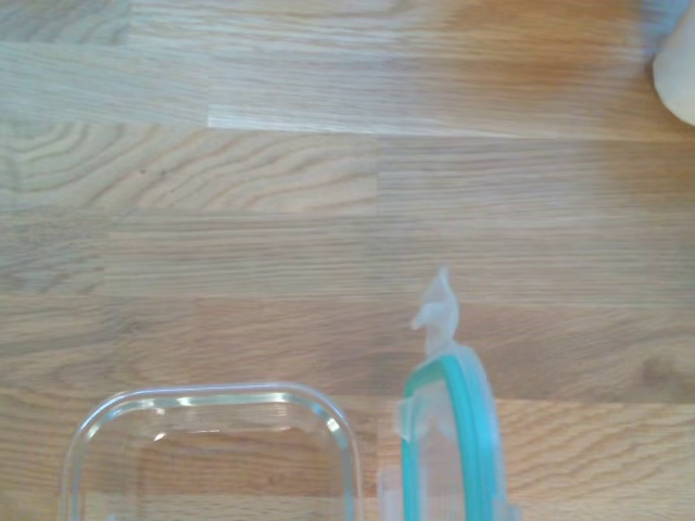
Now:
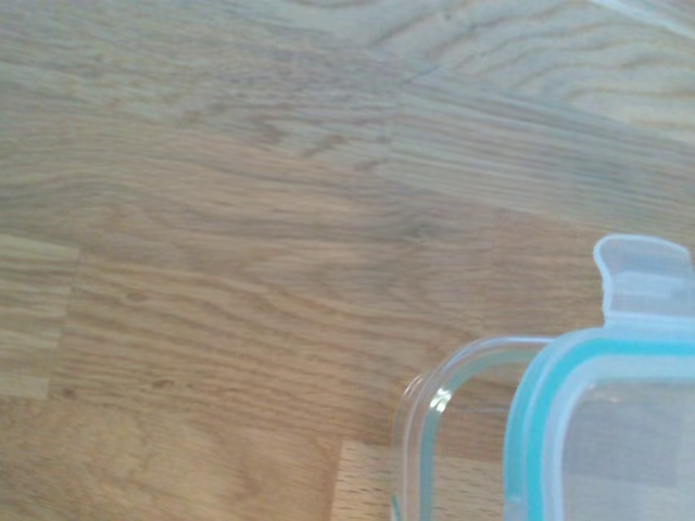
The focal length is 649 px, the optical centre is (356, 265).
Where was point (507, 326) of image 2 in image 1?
[209, 385]
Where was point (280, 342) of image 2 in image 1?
[30, 425]
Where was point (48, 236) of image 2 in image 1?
out of view
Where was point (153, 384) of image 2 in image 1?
out of view
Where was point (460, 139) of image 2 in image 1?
[160, 255]
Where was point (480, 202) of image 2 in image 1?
[179, 297]
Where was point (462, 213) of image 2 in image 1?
[165, 308]
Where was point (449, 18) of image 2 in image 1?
[143, 172]
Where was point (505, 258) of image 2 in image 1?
[204, 335]
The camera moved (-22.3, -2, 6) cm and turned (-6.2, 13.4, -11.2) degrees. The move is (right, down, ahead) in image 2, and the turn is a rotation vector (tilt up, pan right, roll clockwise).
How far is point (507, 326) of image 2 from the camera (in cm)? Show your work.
Match in image 1: (209, 385)
Lens distortion: small
With the camera's turn undone = (209, 385) rotated by (6.2, -13.4, 11.2) degrees = (25, 272)
Disparity in x = 25 - 507 = -482 px
Pixels from centre = 25 - 356 = -331 px
Depth = (focal length * move right - pixels from centre * move ahead) / disparity = (649 * (-22.3) - (-331) * 6) / (-482) = (-14472.7 - (-1986)) / (-482) = -12486.7 / (-482) = 25.9 cm
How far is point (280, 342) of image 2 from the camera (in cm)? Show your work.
Match in image 1: (30, 425)
Lens distortion: small
With the camera's turn undone = (30, 425) rotated by (6.2, -13.4, 11.2) degrees = (-205, 281)
Disparity in x = -205 - 280 = -485 px
Pixels from centre = -205 - 356 = -561 px
Depth = (focal length * move right - pixels from centre * move ahead) / disparity = (649 * (-22.3) - (-561) * 6) / (-485) = (-14472.7 - (-3366)) / (-485) = -11106.7 / (-485) = 22.9 cm
